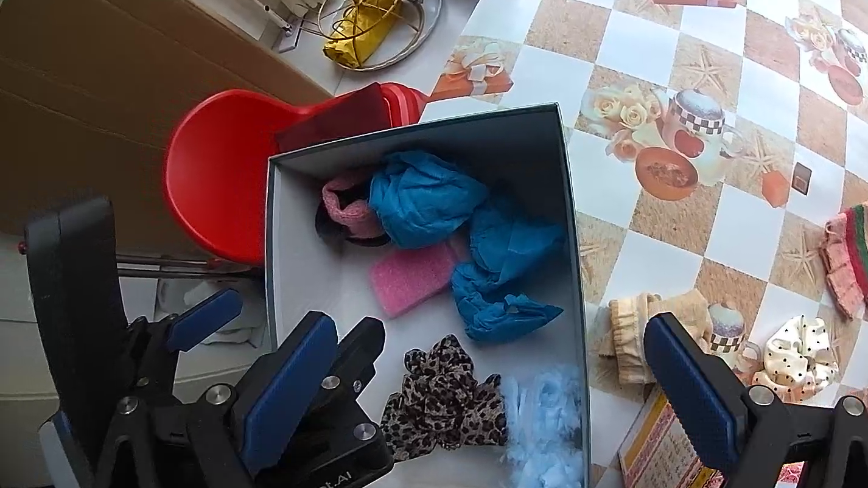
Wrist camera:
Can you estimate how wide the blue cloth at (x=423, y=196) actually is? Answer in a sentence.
Side to side, the width of the blue cloth at (x=423, y=196) is about 2.7 inches.
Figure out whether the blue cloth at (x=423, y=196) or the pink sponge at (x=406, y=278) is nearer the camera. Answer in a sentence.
From the camera's viewpoint, the closer of the pink sponge at (x=406, y=278) and the blue cloth at (x=423, y=196) is the blue cloth.
